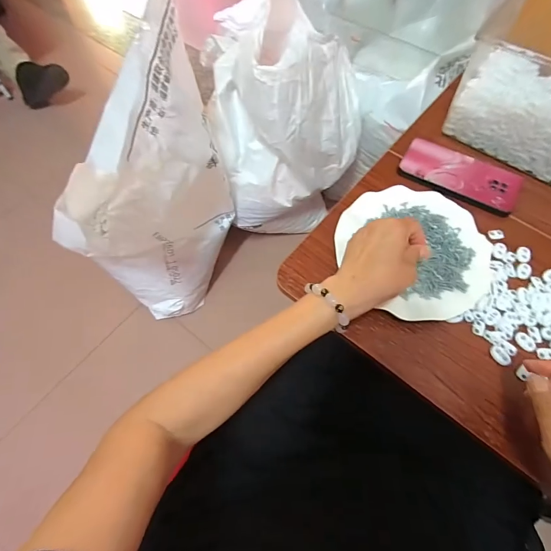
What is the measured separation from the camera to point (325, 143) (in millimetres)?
725

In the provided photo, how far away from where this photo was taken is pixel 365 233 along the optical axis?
34.5 centimetres

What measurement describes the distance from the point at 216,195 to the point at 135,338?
770 mm

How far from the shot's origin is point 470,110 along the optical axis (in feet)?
1.538

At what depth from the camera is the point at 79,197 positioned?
1.632 feet

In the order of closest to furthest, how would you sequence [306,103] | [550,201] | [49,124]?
[550,201] < [306,103] < [49,124]

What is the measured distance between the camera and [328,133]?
2.361 feet

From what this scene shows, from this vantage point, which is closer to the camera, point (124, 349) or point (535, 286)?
point (535, 286)

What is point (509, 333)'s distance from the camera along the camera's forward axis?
0.381m

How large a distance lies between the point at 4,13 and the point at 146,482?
2236mm

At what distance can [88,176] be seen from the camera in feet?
1.609

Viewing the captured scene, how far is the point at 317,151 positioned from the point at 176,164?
0.322 metres

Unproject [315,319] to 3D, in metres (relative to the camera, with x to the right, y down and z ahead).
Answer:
(0.038, 0.041, 0.306)

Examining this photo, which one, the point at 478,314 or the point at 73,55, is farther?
the point at 73,55

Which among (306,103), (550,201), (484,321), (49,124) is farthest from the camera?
(49,124)

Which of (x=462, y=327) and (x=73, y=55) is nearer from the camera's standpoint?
(x=462, y=327)

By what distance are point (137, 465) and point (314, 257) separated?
295 millimetres

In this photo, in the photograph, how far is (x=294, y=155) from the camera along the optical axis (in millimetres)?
715

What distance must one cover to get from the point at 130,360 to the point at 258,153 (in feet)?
3.052

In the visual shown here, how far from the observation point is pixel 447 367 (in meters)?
0.370

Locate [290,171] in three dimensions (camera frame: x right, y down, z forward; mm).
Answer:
(35, -240, 760)

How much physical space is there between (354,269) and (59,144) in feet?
5.002

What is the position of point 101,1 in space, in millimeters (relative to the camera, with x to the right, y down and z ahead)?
(-1018, -1605, 1929)
